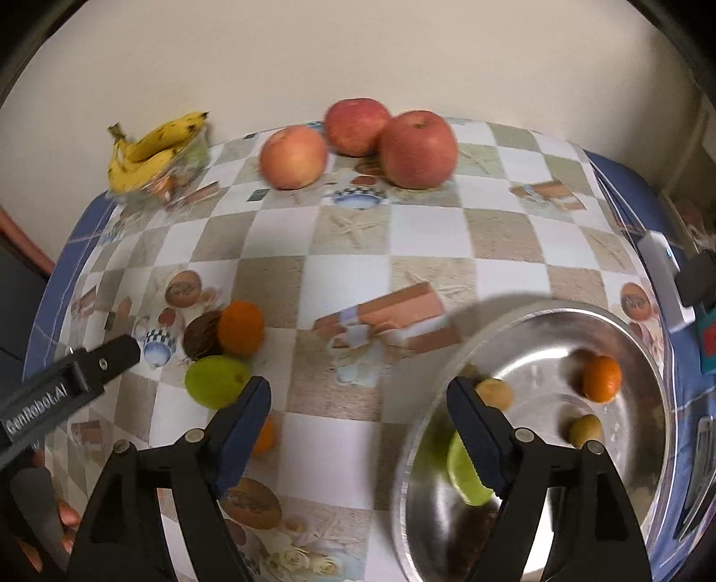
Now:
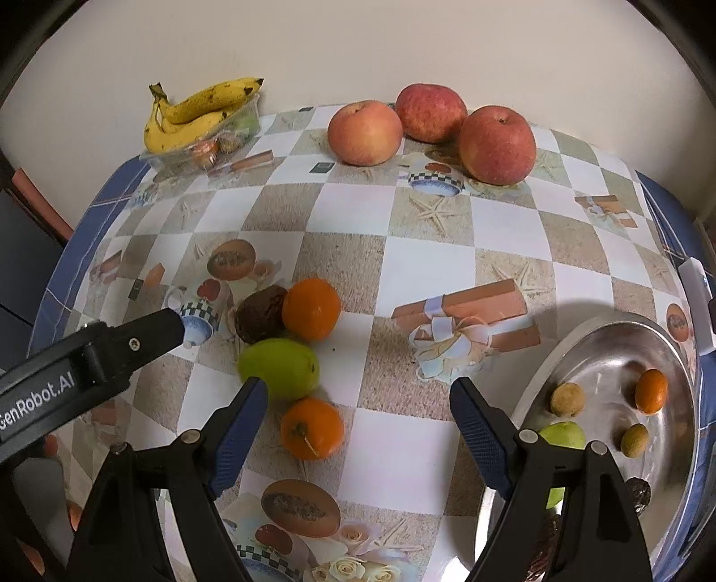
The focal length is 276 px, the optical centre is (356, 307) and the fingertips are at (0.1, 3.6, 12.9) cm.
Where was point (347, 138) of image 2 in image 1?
[274, 165]
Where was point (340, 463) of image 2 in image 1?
[275, 461]
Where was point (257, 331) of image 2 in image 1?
[198, 350]
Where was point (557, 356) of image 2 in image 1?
[465, 353]
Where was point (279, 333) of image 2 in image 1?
[217, 351]
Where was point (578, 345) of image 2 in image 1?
[496, 340]
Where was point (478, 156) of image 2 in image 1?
[395, 164]
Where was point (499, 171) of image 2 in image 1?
[417, 176]
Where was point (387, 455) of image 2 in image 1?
[314, 454]
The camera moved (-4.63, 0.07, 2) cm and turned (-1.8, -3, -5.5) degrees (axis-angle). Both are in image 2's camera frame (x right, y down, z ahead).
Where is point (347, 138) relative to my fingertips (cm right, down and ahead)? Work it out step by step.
Match in image 1: (274, 165)
Lens distortion: too large to triangulate
Depth by eye ~ 21.1 cm
Right of the camera ~ -0.8 cm
Down from the camera ~ -15.0 cm
Offset = (right, down, depth) - fingertips = (-0.8, -15.0, 21.1) - (0.1, 3.6, 12.9) = (-0.9, -18.6, 8.2) cm
Between the fingers? no
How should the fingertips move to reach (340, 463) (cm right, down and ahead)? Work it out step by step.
Match in image 1: (275, 461)
Lens distortion: too large to triangulate
Depth by eye ~ 14.8 cm
Right of the camera ~ -1.0 cm
Down from the camera ~ 9.4 cm
Offset = (right, down, depth) - fingertips = (-1.0, 9.4, 14.8) - (0.1, 3.6, 12.9) = (-1.1, 5.8, 1.9) cm
Between the fingers? no
